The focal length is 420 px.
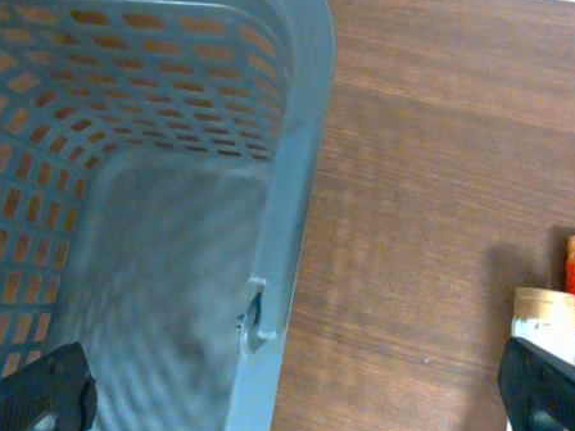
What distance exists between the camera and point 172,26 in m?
0.232

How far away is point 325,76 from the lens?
15.8 centimetres

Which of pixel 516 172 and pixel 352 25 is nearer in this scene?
pixel 516 172

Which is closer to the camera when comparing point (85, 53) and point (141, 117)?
point (85, 53)

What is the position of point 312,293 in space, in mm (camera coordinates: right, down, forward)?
(26, 79, 426)

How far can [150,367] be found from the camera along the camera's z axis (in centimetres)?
39.6

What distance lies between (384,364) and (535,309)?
14.5cm

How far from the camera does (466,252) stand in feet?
1.345

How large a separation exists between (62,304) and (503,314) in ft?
1.409

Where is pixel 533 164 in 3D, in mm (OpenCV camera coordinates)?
(251, -52, 417)

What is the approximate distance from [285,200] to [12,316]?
342 mm

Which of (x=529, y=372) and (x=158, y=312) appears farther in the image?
(x=158, y=312)

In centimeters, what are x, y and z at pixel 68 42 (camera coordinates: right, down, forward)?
(-14.3, -11.3, 27.4)

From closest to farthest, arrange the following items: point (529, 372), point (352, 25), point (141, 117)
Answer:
1. point (529, 372)
2. point (141, 117)
3. point (352, 25)

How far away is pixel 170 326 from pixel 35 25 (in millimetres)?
268

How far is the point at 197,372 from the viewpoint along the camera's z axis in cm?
38.8

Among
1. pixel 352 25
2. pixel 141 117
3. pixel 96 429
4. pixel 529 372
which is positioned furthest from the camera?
pixel 352 25

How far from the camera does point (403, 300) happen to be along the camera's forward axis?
0.410 meters

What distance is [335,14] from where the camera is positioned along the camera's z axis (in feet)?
1.596

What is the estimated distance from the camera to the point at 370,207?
435 mm

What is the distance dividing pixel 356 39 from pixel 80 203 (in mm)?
349

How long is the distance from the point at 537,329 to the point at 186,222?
13.25 inches

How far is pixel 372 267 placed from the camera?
422mm
